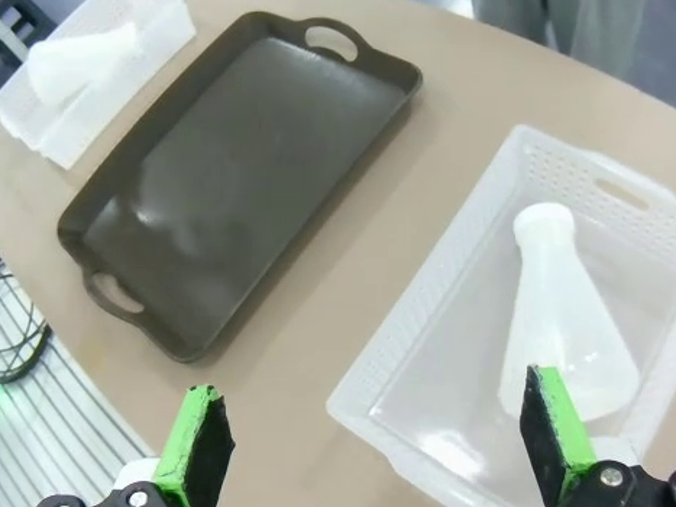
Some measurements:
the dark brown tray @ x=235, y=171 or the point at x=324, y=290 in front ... The point at x=324, y=290.
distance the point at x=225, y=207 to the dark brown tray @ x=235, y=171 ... 1.8 in.
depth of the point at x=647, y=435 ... 11.7 in.
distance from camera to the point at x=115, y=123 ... 26.2 in.
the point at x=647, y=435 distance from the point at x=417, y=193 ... 12.0 in.
